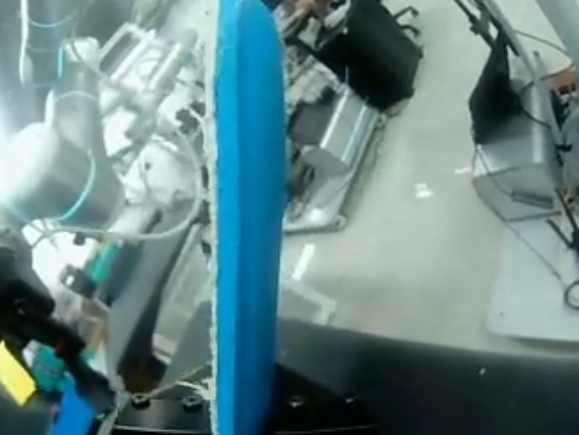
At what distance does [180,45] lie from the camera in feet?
5.71

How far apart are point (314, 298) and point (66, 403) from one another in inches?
44.38

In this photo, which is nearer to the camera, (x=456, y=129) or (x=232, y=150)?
(x=232, y=150)

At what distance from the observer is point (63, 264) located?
4801mm

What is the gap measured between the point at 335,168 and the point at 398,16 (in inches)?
59.71

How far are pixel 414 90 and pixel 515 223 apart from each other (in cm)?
130.2

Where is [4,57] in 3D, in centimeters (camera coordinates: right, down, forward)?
(-293.9, -175.1, 286.8)

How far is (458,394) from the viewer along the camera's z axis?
203mm

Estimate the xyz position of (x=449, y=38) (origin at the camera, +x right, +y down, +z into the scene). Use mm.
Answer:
(996, -1074, 1951)

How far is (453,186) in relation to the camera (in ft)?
4.53

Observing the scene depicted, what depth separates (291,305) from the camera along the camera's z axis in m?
1.73

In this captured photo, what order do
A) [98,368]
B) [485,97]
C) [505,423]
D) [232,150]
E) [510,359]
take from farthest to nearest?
[98,368], [485,97], [510,359], [505,423], [232,150]

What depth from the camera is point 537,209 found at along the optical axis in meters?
0.82

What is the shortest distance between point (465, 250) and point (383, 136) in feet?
3.40

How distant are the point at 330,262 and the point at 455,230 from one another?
2.319 feet

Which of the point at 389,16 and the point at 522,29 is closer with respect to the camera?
the point at 522,29

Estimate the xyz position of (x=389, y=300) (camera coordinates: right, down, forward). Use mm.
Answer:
(375, 303, 1345)

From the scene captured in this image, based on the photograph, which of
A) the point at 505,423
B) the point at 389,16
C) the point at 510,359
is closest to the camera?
the point at 505,423

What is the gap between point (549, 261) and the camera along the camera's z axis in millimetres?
789

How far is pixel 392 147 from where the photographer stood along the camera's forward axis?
1910mm

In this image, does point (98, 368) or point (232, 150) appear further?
point (98, 368)

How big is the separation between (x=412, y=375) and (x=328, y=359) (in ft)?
0.33

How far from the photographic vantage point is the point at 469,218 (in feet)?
4.03
